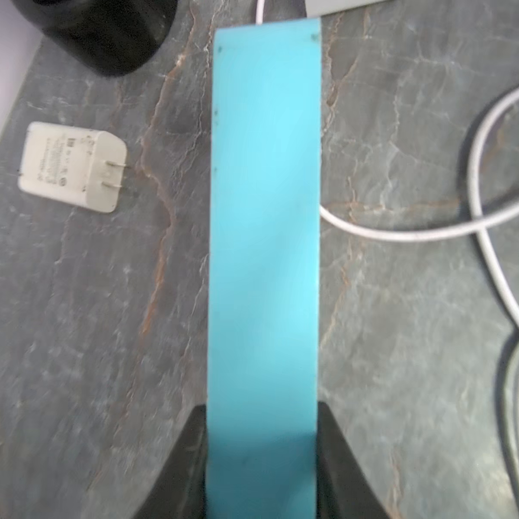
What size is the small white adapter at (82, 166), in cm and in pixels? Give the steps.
Actual size ≈ 6.6 cm
Endpoints: (23, 152), (122, 176)
Size in pixels = √((122 - 23)² + (176 - 152)²) = 102 px
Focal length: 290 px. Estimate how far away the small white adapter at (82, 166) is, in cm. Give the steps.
Distance = focal length · actual size / size in pixels = 290 · 6.6 / 102 = 18.8 cm
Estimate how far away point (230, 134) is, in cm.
7.3
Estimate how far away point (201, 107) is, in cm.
18.4
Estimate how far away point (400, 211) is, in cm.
14.8
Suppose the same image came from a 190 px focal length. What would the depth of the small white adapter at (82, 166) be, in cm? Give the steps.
Distance = focal length · actual size / size in pixels = 190 · 6.6 / 102 = 12.3 cm
